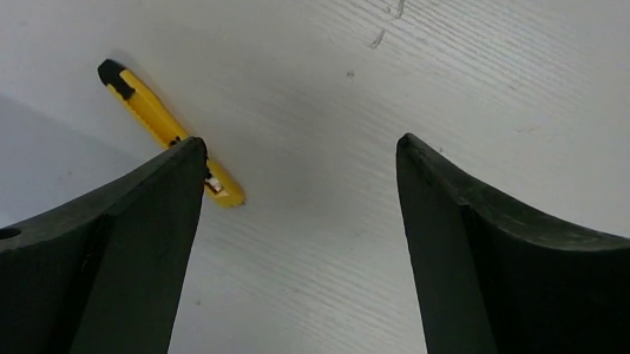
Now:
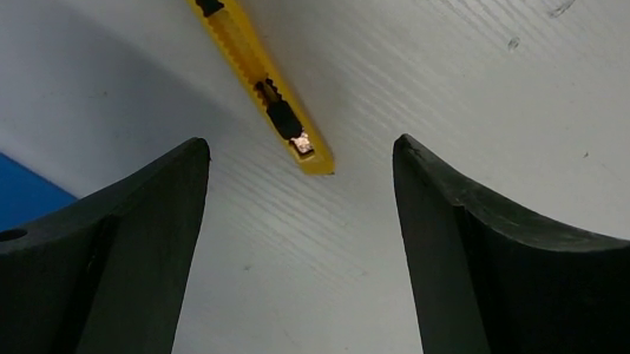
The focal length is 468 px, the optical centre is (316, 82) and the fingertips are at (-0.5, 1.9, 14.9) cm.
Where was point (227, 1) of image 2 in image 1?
[137, 86]
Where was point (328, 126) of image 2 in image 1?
[234, 167]
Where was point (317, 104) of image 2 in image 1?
[221, 151]
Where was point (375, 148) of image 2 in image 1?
[274, 178]
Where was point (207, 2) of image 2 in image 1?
[123, 90]
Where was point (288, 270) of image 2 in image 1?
[230, 298]
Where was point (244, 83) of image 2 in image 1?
[160, 142]
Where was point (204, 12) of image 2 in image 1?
[123, 97]
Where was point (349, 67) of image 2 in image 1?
[237, 118]
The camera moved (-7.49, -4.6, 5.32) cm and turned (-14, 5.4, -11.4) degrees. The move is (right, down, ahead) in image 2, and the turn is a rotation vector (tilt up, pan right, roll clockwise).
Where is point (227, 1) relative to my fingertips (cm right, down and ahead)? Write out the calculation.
Match in image 1: (137, 86)
Lens distortion: small
With the camera's turn undone = (137, 86) rotated by (14, -5.4, 11.4) degrees = (91, -76)
Parallax in x = 91 - 227 = -136 px
Pixels from centre = 91 - 316 = -225 px
Depth = (focal length · move right - pixels from centre · move ahead) / parallax = (468 · (-7.49) - (-225) · 5.32) / (-136) = (-3505.32 - (-1197)) / (-136) = -2308.32 / (-136) = 17.0 cm
Right of the camera = (x - centre x) · depth / focal length = (227 - 316) · 17.0 / 468 = -3.2 cm
Down from the camera = (y - centre y) · depth / focal length = (1 - 82) · 17.0 / 468 = -2.9 cm
From the fingertips = (right, down, depth) - fingertips = (-3.2, -2.9, 17.0) - (-0.5, 1.9, 14.9) = (-2.7, -4.8, 2.1) cm
Between the fingers? no
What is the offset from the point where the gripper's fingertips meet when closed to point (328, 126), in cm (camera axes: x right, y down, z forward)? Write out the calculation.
Match in image 1: (234, 167)
Lens distortion: small
With the camera's turn undone = (234, 167) rotated by (14, -5.4, 11.4) degrees = (185, 30)
Parallax in x = 185 - 328 = -143 px
Pixels from centre = 185 - 316 = -131 px
Depth = (focal length · move right - pixels from centre · move ahead) / parallax = (468 · (-7.49) - (-131) · 5.32) / (-143) = (-3505.32 - (-696.92)) / (-143) = -2808.4 / (-143) = 19.6 cm
Right of the camera = (x - centre x) · depth / focal length = (328 - 316) · 19.6 / 468 = 0.5 cm
Down from the camera = (y - centre y) · depth / focal length = (126 - 82) · 19.6 / 468 = 1.8 cm
From the fingertips = (right, down, depth) - fingertips = (0.5, 1.8, 19.6) - (-0.5, 1.9, 14.9) = (1.0, -0.1, 4.7) cm
Between the fingers? no
